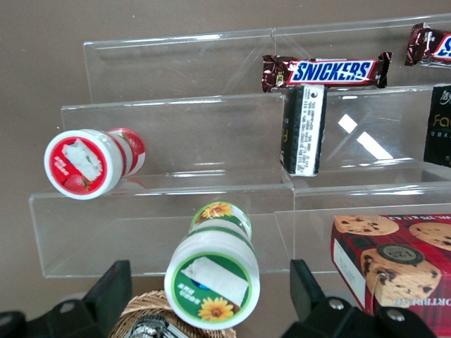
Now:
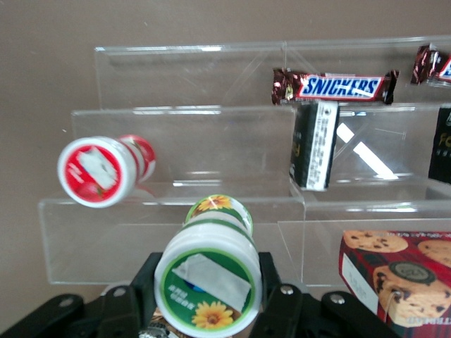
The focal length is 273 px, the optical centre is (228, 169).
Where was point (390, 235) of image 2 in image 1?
[381, 219]
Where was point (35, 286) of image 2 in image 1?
[37, 282]
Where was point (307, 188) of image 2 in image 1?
[296, 174]
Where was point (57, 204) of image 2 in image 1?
[46, 198]
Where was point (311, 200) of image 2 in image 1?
[301, 186]
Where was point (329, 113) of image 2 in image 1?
[315, 95]
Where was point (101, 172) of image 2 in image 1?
[87, 164]
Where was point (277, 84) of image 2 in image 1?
[268, 71]
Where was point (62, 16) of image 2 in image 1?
[49, 12]
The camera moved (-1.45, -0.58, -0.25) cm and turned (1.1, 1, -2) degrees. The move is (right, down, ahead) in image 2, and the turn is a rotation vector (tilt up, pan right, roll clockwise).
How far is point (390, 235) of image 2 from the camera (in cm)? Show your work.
In image 1: (381, 219)
Lens distortion: small
Without the rotation = (381, 219) rotated by (-1.1, -1, 2) degrees = (373, 229)
Shift in x = 373 - 390 = -17 px
Pixels from centre = 373 - 228 = 145 px
Depth = (focal length * move right - pixels from centre * move ahead) / shift = (273 * (-1.45) - 145 * (-0.25)) / (-17) = (-395.85 - (-36.25)) / (-17) = -359.6 / (-17) = 21.2 cm
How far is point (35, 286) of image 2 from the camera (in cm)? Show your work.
In image 1: (37, 282)
Lens distortion: small
Without the rotation = (37, 282) rotated by (-1.1, -1, 2) degrees = (24, 283)
Shift in x = 24 - 35 = -11 px
Pixels from centre = 24 - 228 = -204 px
Depth = (focal length * move right - pixels from centre * move ahead) / shift = (273 * (-1.45) - (-204) * (-0.25)) / (-11) = (-395.85 - 51) / (-11) = -446.85 / (-11) = 40.6 cm
